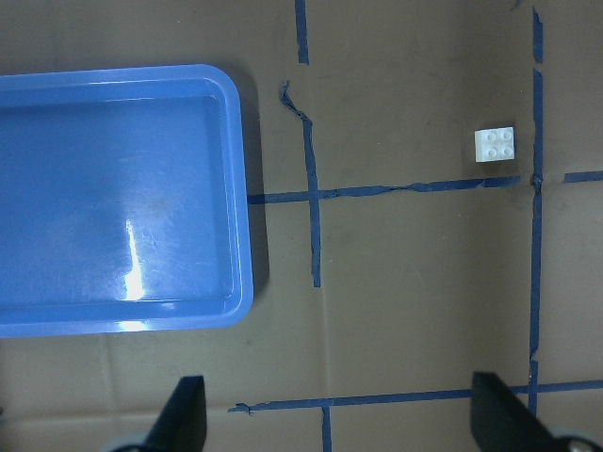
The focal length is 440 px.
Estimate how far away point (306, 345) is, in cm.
48.9
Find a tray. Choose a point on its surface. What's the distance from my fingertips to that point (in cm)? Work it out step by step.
Where the fingertips would meet: at (336, 386), depth ≈ 16.0 cm
Tray: at (113, 188), depth ≈ 46.3 cm
Forward = object depth − fingertip depth = 46.3 − 16.0 = 30.3 cm
Right of the fingertips ≈ -21.7 cm
Down from the fingertips ≈ -9.7 cm
Straight-line distance = √(forward² + right² + down²) = √(30.3² + (-21.7)² + (-9.7)²) = 38.5 cm
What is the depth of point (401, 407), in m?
0.501
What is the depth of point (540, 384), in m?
0.496
